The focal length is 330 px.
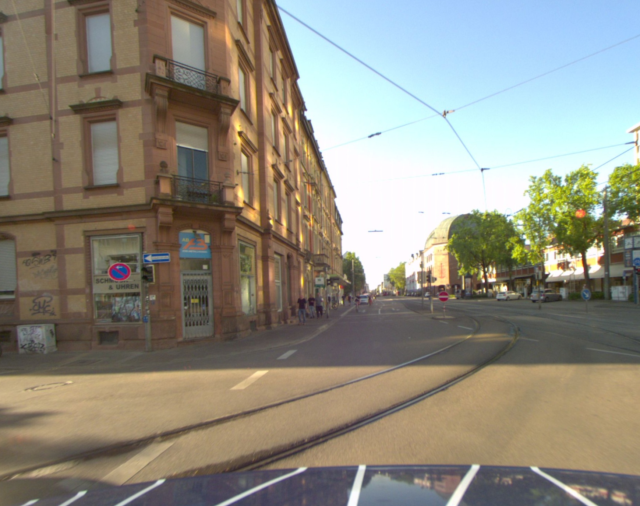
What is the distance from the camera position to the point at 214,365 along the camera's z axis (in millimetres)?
9425

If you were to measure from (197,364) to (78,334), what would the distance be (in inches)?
219

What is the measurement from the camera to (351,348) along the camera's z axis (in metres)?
10.3

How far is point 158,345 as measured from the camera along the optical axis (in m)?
11.7

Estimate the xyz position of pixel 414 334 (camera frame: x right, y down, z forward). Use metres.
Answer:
(4.07, 3.46, 13.58)

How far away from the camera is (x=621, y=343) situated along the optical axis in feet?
28.4

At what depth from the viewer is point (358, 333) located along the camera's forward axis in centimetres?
1388

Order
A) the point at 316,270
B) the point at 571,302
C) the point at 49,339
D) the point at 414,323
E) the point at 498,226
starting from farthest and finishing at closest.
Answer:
1. the point at 498,226
2. the point at 571,302
3. the point at 316,270
4. the point at 414,323
5. the point at 49,339

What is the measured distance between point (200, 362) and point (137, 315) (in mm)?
3637

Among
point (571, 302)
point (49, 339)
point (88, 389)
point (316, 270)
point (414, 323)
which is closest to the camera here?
point (88, 389)

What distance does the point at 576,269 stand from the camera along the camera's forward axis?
4227 cm

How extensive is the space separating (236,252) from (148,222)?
301 cm

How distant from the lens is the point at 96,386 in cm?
785

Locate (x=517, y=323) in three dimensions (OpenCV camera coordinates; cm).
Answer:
(982, 344, 1520)

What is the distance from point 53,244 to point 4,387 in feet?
20.0

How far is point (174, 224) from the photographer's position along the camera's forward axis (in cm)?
1255

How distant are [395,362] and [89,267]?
36.6 ft

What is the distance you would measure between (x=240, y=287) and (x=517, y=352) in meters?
10.2

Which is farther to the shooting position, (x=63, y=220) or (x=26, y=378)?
(x=63, y=220)

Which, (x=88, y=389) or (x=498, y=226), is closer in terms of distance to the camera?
(x=88, y=389)

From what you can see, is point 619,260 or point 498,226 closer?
point 619,260

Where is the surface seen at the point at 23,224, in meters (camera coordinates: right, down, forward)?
(-10.41, -0.86, 13.68)

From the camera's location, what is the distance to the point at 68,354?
12.6 meters
